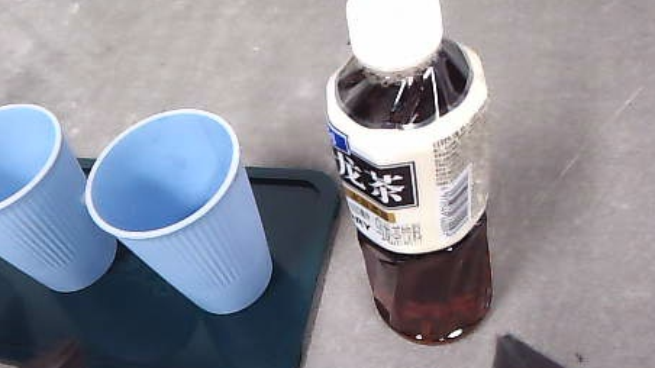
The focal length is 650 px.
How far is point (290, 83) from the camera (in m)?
0.506
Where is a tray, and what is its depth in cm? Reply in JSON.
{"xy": [142, 335], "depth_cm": 40.0}
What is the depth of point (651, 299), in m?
0.344
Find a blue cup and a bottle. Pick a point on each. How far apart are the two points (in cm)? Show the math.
Blue cup: pixel (5, 178), depth ≈ 40.5 cm
Bottle: pixel (407, 99), depth ≈ 22.6 cm
Gap in the image plane ≈ 21.7 cm
Depth gap = 40.5 - 22.6 = 17.9 cm
Straight-line distance = √(gap in the image plane² + depth gap²) = √(21.7² + 17.9²) = 28.1 cm
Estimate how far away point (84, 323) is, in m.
0.415
